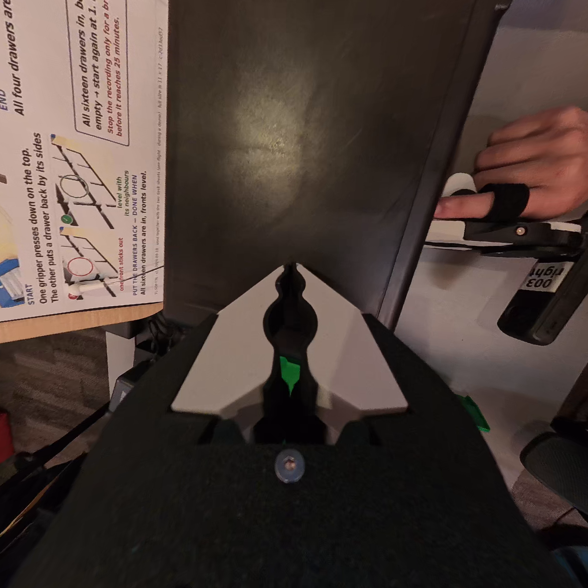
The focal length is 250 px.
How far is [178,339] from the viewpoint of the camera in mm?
433

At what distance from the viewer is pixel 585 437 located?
390 millimetres

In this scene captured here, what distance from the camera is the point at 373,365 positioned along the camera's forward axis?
76mm

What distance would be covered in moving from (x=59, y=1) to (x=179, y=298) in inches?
7.99

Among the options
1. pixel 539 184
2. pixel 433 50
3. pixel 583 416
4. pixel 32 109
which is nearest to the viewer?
pixel 433 50

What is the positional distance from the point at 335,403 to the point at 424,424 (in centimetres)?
2.2

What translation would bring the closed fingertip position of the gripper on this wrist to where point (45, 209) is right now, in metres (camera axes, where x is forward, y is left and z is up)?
(0.031, 0.185, 0.049)

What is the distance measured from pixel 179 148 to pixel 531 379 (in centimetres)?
50.6

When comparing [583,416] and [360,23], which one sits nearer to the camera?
[360,23]

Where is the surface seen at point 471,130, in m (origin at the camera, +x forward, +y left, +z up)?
(0.291, -0.209, 0.193)

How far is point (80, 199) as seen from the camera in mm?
195

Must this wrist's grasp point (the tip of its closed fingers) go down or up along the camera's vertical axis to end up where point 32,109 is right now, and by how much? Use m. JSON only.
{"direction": "up", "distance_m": 0.108}

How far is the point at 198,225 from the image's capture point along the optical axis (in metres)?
0.158

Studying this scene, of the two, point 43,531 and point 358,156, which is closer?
point 358,156

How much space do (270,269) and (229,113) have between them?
0.089 metres

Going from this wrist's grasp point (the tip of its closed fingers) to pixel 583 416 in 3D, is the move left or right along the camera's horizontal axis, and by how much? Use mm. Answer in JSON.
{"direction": "right", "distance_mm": 439}

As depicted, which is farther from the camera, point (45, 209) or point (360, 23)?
point (45, 209)

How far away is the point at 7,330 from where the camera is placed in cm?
18.9

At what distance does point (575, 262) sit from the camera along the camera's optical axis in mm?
213

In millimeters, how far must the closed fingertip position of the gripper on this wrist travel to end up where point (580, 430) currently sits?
559

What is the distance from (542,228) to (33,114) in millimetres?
373

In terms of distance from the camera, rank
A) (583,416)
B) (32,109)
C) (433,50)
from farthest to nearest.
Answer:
(583,416), (32,109), (433,50)

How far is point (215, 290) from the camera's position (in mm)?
168

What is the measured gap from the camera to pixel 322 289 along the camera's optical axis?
0.111 meters

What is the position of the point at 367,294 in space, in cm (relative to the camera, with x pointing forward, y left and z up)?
(15.0, -4.4, 0.0)

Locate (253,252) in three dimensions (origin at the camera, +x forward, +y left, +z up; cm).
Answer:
(15.6, 2.6, 2.6)

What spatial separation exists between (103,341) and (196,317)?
4.804 feet
